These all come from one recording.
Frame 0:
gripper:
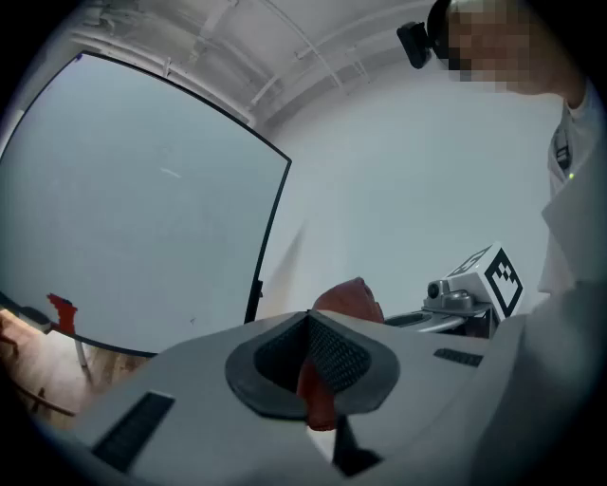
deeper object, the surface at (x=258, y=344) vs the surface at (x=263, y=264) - The surface at (x=263, y=264).
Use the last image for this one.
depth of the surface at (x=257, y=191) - 54 centimeters.
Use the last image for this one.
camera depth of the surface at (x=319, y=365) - 8 centimeters.
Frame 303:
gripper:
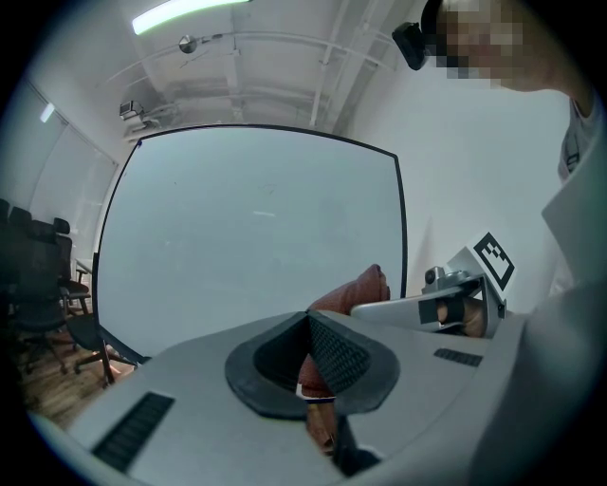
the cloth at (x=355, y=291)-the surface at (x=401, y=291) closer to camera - The cloth at (x=355, y=291).
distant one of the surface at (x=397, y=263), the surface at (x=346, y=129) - The surface at (x=346, y=129).
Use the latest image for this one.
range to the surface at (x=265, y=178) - 40 centimeters.
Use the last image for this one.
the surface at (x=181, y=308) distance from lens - 31 centimeters.
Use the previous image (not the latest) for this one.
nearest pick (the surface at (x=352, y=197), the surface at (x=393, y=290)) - The surface at (x=393, y=290).
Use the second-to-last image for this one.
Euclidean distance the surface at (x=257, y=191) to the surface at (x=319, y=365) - 58 centimeters.
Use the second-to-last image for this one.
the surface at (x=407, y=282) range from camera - 50 centimeters.
